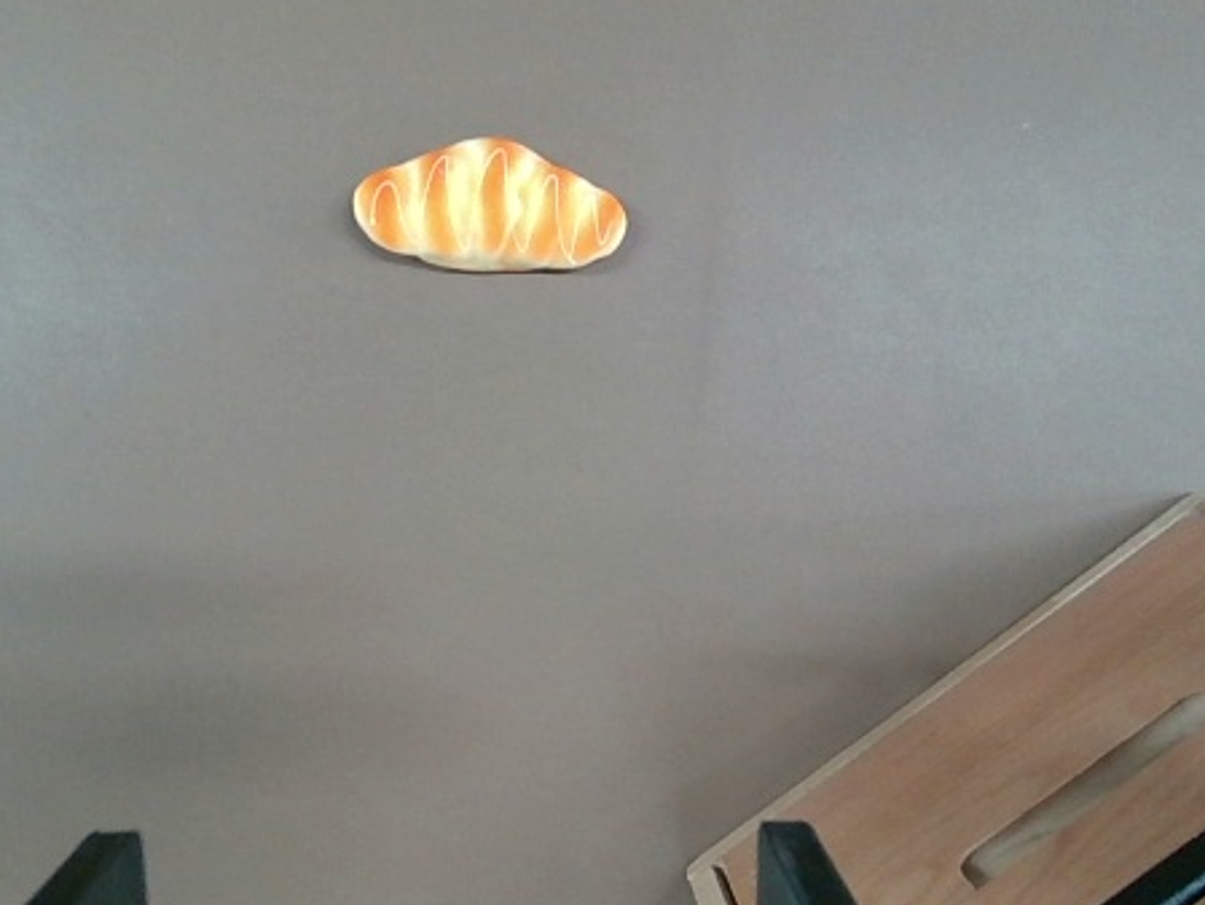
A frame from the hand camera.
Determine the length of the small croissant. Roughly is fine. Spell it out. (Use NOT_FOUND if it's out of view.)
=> Thirteen centimetres
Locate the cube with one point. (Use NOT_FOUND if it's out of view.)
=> NOT_FOUND
